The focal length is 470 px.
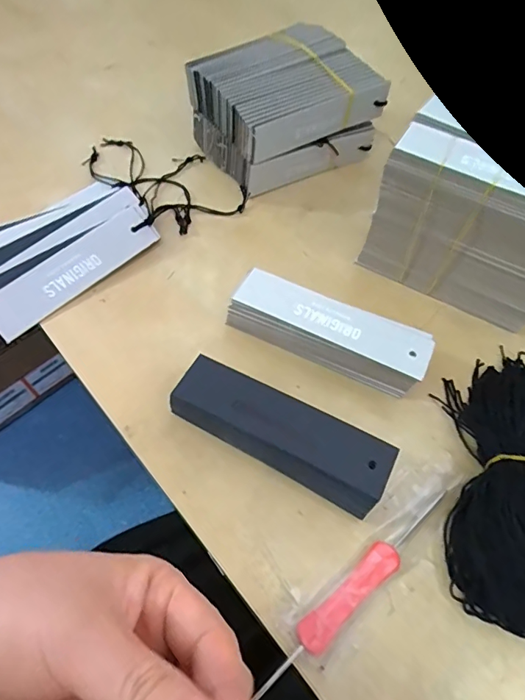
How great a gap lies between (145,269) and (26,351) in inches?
26.73

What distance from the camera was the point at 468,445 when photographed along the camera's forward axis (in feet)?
0.94

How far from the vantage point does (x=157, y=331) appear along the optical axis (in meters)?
0.32

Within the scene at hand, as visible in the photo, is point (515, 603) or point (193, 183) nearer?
point (515, 603)

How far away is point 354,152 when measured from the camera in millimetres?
422

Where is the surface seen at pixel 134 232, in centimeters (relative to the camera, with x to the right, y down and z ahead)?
(-9.5, -8.8, 34.9)

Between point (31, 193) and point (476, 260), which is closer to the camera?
point (476, 260)

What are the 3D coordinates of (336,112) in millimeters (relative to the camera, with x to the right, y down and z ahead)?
(59, -190, 373)

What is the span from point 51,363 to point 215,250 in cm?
78.6

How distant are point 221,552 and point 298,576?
0.04 m

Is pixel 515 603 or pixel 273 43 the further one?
pixel 273 43

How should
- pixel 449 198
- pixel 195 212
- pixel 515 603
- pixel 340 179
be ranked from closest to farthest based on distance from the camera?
1. pixel 515 603
2. pixel 449 198
3. pixel 195 212
4. pixel 340 179

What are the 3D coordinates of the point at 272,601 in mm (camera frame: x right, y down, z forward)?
(5, 128, 237)

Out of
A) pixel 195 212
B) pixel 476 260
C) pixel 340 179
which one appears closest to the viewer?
pixel 476 260

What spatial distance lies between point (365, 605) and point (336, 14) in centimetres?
63.4

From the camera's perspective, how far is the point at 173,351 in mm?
317

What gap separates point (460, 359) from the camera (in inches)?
12.66

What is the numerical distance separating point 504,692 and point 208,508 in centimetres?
16.6

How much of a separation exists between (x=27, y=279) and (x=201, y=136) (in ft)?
0.64

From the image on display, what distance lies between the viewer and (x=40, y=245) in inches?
13.28

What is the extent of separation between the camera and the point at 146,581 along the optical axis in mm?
183

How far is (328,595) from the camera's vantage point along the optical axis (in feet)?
0.77

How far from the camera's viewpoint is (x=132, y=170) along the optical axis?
1.323 feet
